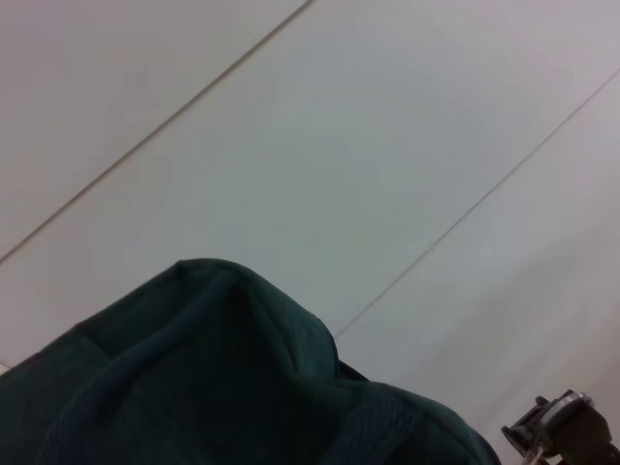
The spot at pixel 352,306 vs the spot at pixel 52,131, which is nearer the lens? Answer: the spot at pixel 52,131
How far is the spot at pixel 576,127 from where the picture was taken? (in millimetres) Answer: 760 mm
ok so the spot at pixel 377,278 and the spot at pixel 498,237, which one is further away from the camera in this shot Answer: the spot at pixel 498,237
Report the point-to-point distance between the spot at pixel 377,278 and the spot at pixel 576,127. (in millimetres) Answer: 330 mm
